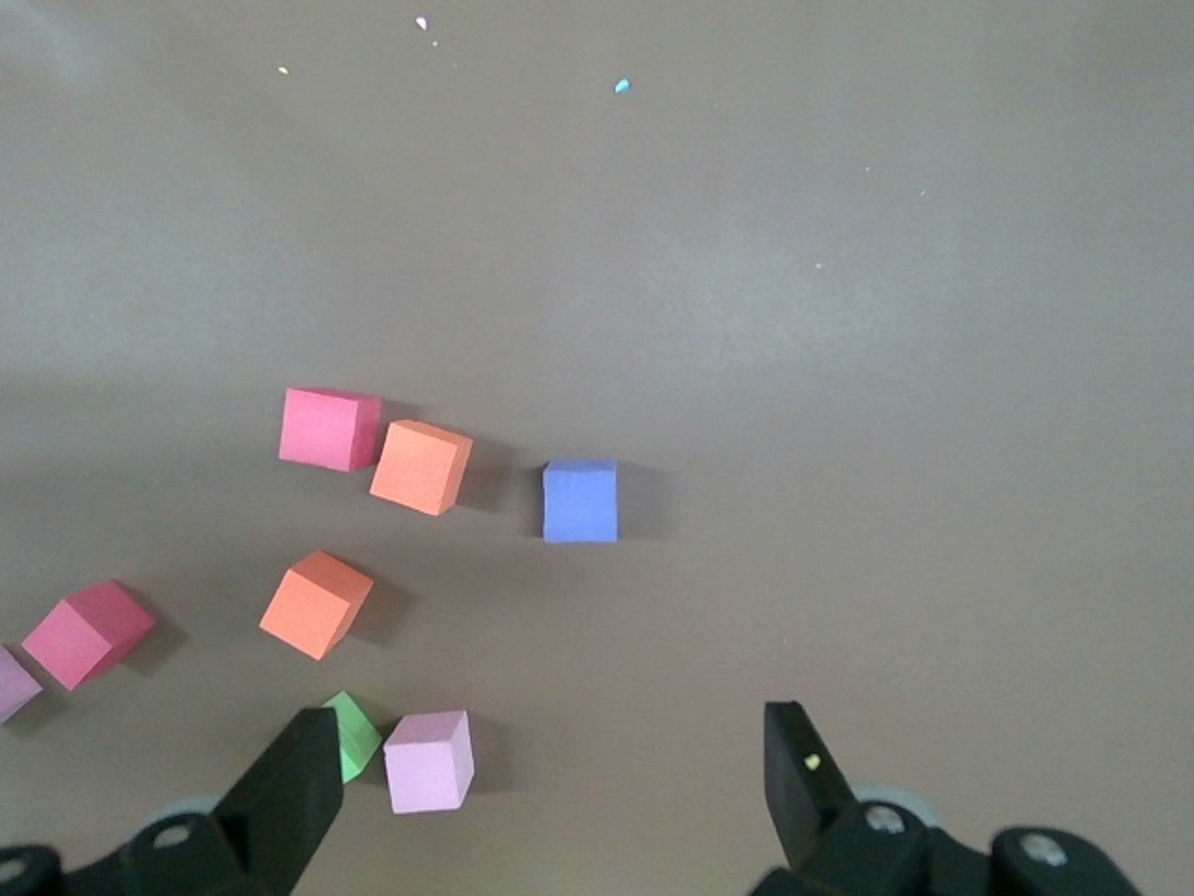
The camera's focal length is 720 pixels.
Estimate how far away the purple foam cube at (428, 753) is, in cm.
59.6
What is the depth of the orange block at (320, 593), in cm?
59.1
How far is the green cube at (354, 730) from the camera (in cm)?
68.3
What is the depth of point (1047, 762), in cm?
64.0
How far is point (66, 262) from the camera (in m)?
0.641
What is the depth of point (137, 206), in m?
0.631
